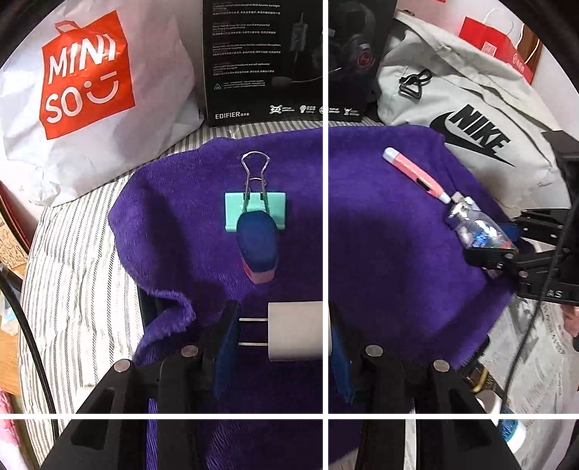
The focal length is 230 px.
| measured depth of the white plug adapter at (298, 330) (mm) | 95 |
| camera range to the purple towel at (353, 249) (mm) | 164 |
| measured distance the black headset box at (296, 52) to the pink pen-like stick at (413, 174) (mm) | 181 |
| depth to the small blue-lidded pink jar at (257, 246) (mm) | 118 |
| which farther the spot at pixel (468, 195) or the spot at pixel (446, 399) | spot at pixel (468, 195) |
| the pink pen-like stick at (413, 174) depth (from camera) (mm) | 218 |
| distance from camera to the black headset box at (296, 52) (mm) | 194 |
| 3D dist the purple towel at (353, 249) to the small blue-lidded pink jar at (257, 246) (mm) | 78 |
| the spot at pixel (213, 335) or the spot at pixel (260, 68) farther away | spot at pixel (260, 68) |
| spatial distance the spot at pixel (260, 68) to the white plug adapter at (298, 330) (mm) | 248 |
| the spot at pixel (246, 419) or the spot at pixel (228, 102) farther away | spot at pixel (228, 102) |
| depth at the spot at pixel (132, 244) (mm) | 111 |
